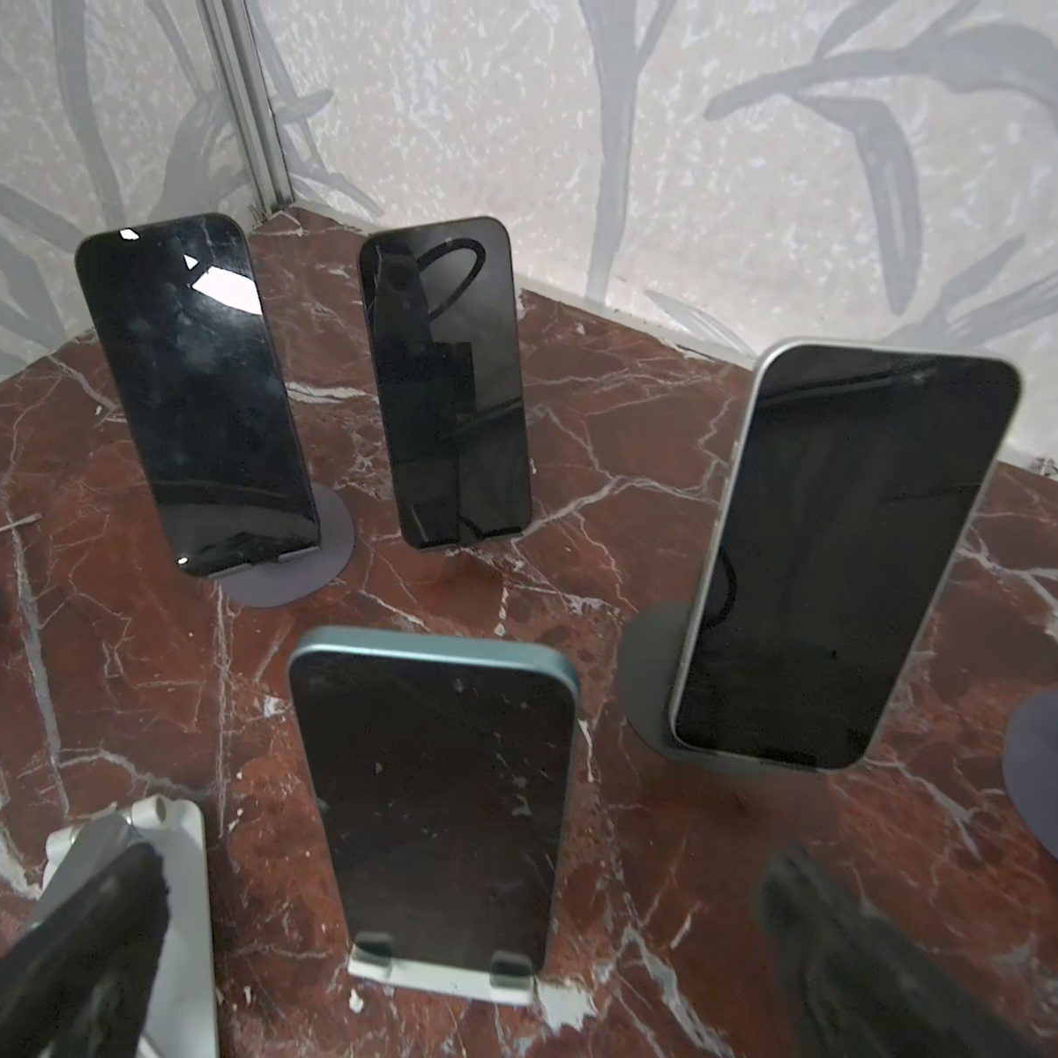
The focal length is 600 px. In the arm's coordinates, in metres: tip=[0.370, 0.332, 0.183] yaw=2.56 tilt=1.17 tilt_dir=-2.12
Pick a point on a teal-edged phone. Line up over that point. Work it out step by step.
Teal-edged phone: at (435, 796)
Where the gripper would land: (487, 986)
Gap right in the picture ≈ -0.009 m
Gap up in the picture ≈ 0.031 m
Picture right, in the arm's axes = (cos(yaw), sin(yaw)) = (cos(2.56), sin(2.56)) = (-0.836, 0.549)
Picture up, in the arm's axes = (-sin(yaw), cos(yaw)) = (-0.549, -0.836)
Move = gap right * picture right + gap up * picture up = -0.009 * (-0.836, 0.549) + 0.031 * (-0.549, -0.836) = (-0.009, -0.031) m
New position = tip + move = (0.370, 0.332) + (-0.009, -0.031) = (0.361, 0.301) m
Distance to move = sqrt((-0.009)^2 + (-0.031)^2) = 0.032 m
Lined up before the move (within 0.02 m)? 0.032 >= 0.02, so no
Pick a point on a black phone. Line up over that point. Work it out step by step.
Black phone: at (197, 393)
Where the gripper would land: (487, 986)
Gap right in the picture ≈ -0.118 m
Gap up in the picture ≈ 0.200 m
Picture right, in the arm's axes = (cos(yaw), sin(yaw)) = (cos(2.56), sin(2.56)) = (-0.836, 0.549)
Picture up, in the arm's axes = (-sin(yaw), cos(yaw)) = (-0.549, -0.836)
Move = gap right * picture right + gap up * picture up = -0.118 * (-0.836, 0.549) + 0.200 * (-0.549, -0.836) = (-0.011, -0.232) m
New position = tip + move = (0.370, 0.332) + (-0.011, -0.232) = (0.359, 0.100) m
Distance to move = sqrt((-0.011)^2 + (-0.232)^2) = 0.232 m
Lined up before the move (within 0.02 m)? 0.232 >= 0.02, so no
